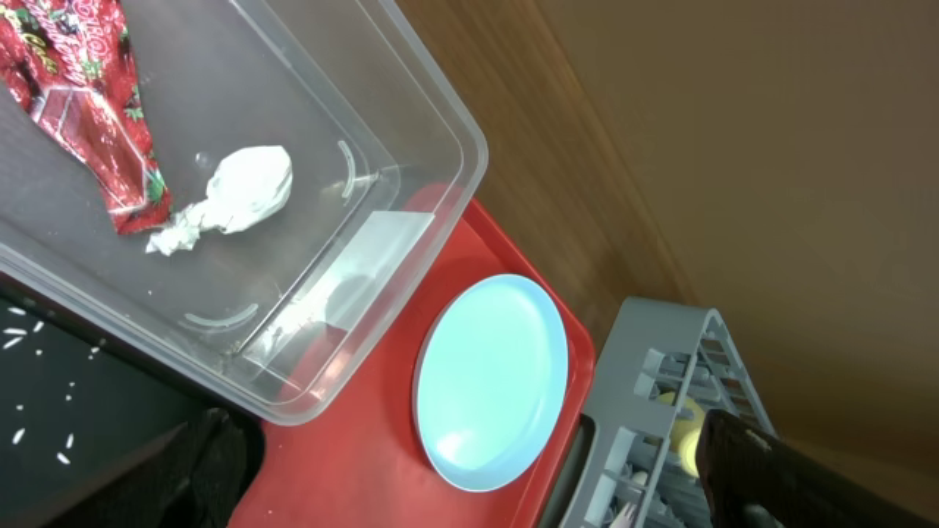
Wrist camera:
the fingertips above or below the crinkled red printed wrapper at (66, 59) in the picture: below
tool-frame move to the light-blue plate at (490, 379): right by 0.7 inches, down by 8.1 inches, forward by 10.5 inches
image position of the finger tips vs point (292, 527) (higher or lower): higher
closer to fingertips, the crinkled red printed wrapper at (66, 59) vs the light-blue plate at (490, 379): the crinkled red printed wrapper
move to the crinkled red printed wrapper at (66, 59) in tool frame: left by 7.2 inches, up by 2.4 inches, forward by 6.4 inches
